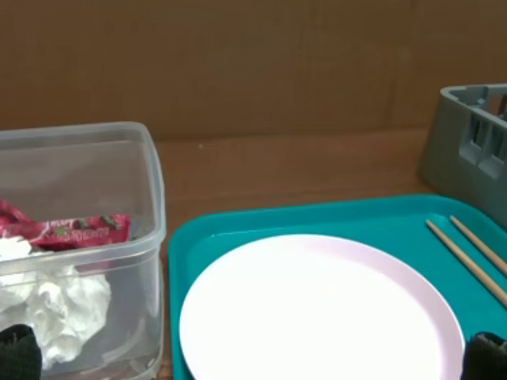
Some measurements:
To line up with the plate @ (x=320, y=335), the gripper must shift right.
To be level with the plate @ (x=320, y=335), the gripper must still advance 16 centimetres.
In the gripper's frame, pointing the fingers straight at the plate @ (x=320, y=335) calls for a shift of 5 centimetres to the right and 15 centimetres down.
